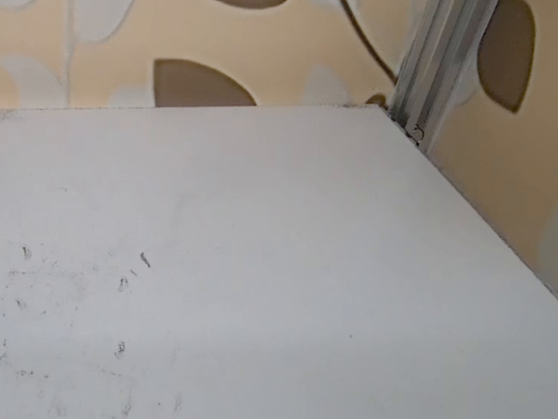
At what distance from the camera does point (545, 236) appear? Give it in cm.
approximately 45.3 cm
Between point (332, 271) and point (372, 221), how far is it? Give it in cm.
approximately 6.2 cm
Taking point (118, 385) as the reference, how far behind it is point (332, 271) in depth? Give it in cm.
approximately 10.1 cm
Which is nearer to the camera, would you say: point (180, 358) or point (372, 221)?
point (180, 358)
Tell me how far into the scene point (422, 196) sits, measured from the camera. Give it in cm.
approximately 41.0 cm
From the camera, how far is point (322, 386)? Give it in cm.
approximately 25.3 cm
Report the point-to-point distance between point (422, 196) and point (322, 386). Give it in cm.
approximately 19.1 cm
